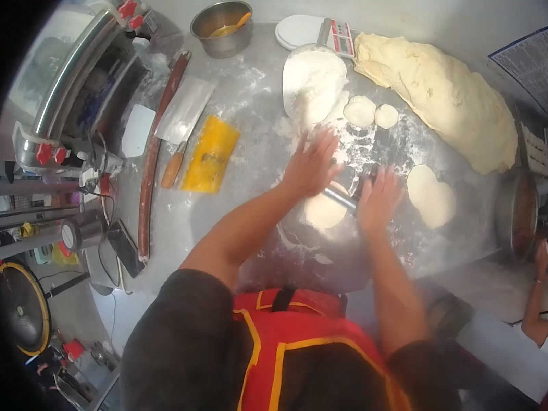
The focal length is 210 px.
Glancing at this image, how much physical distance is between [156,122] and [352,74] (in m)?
0.526

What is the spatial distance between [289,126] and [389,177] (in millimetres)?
262

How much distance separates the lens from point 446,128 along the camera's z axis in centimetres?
42.1

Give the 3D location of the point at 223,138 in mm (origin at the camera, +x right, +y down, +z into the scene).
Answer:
(-119, -153, 458)

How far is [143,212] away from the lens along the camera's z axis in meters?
0.446

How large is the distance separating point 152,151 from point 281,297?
0.449 meters

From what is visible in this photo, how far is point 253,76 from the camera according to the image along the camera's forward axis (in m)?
0.456

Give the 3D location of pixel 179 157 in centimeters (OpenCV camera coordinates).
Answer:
(-22.2, -10.9, 44.5)

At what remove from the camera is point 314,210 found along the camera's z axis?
0.469 metres

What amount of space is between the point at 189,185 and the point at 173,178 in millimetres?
43

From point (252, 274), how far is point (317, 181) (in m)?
0.268

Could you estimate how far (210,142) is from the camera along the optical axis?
460 millimetres

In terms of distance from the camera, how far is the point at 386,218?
1.381 feet

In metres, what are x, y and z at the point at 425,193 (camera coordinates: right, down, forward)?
(0.413, -0.035, 0.470)

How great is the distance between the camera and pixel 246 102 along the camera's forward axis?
0.458 meters

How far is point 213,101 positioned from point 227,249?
0.369 metres

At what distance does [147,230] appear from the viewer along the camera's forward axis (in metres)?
0.460

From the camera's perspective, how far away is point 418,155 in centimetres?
47.2
